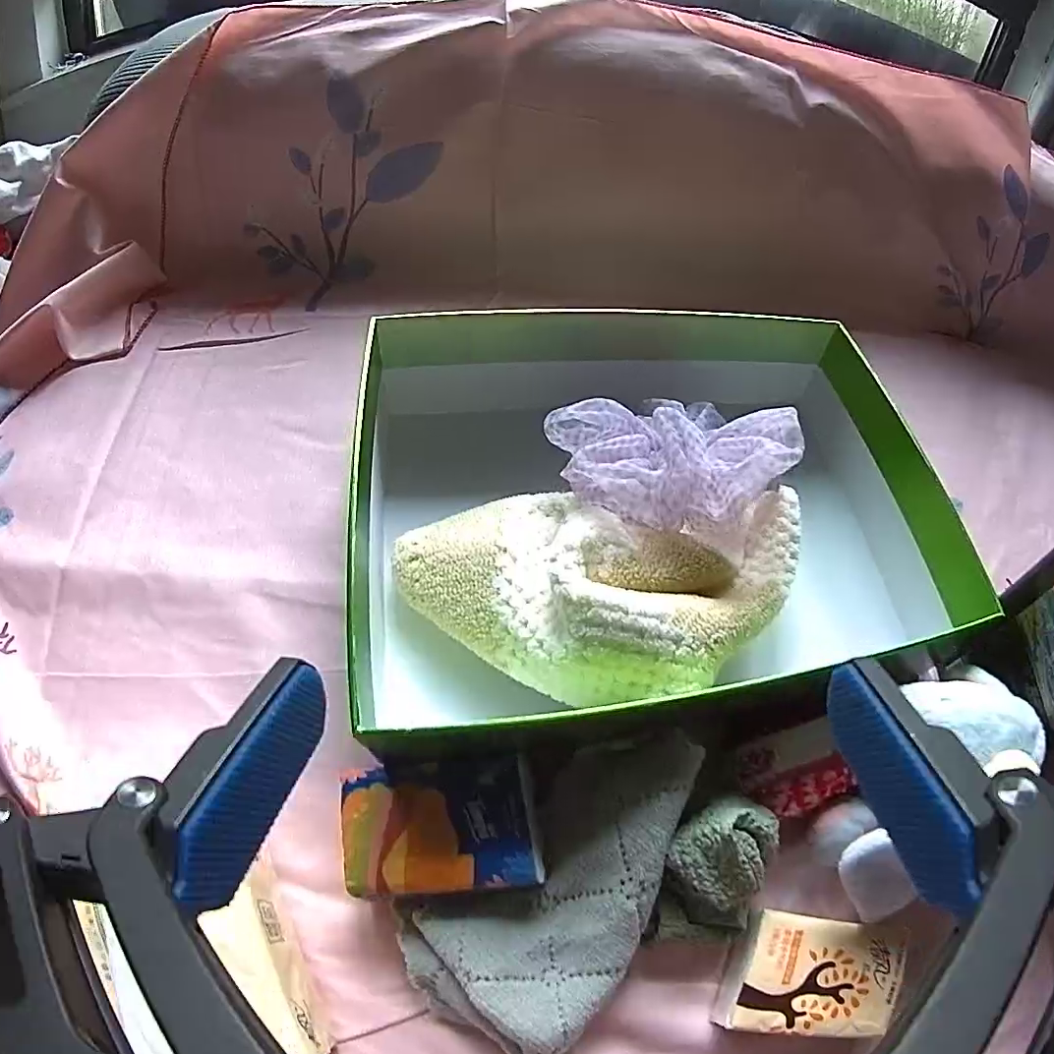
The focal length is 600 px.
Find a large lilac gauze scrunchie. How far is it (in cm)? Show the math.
Pixel: (681, 467)
Edges: (571, 461), (784, 470)
Span in pixels = sqrt((784 - 571)^2 + (470 - 461)^2) = 213 px
Physical span ≈ 8.8 cm
Distance = focal length * physical span / span in pixels = 600 * 8.8 / 213 = 24.8 cm
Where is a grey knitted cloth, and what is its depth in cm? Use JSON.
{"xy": [518, 965], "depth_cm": 15.9}
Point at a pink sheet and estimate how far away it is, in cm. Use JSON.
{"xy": [141, 534], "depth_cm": 25.5}
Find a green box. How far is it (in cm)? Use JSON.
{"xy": [458, 391], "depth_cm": 32.5}
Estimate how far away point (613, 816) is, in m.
0.19
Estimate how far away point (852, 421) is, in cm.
32.8
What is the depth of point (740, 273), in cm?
45.9
